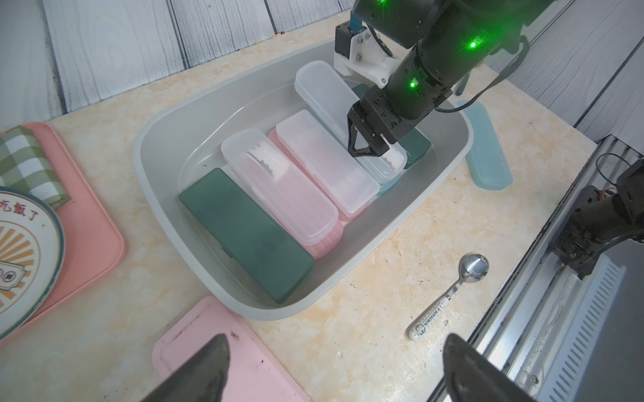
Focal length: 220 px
Without moving the light grey storage box at pixel x=156, y=122, would the gripper need to be moved left to get in line with it?
Yep
From the camera's view, does the pink pencil case at pixel x=250, y=359 sit left or right of the gripper?
Left
So the gripper's too close to the pink pencil case at pixel x=250, y=359 — which way should it move in the image, up or down?
Up
